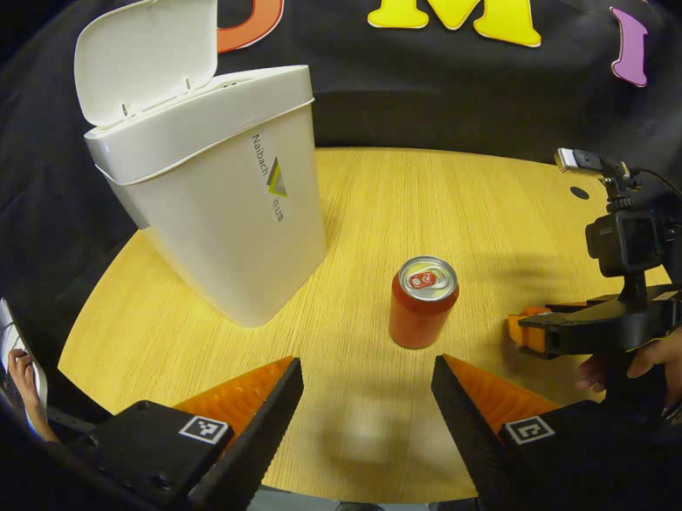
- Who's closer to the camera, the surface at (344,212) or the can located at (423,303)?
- The can located at (423,303).
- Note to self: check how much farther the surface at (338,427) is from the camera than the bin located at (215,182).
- ~4.9 centimetres.
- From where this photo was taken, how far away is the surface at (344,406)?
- ~25.3 centimetres.
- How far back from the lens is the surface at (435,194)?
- ~46.6 centimetres.
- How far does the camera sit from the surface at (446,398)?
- ~11.3 centimetres.
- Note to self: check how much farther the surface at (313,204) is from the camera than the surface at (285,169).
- ~6.4 centimetres.
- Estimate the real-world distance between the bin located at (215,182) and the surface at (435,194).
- ~38.6 centimetres.
